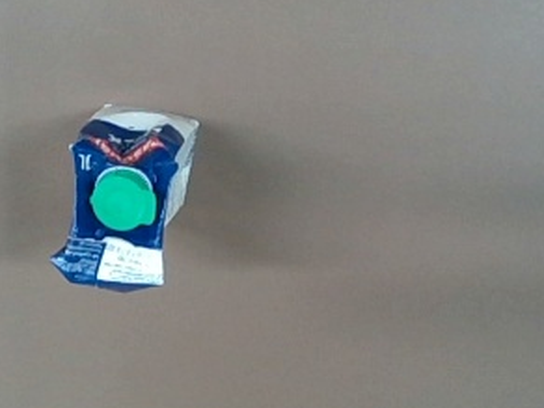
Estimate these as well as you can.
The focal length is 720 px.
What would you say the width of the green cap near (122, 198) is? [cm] 3.4
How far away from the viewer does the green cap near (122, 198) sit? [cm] 38.0
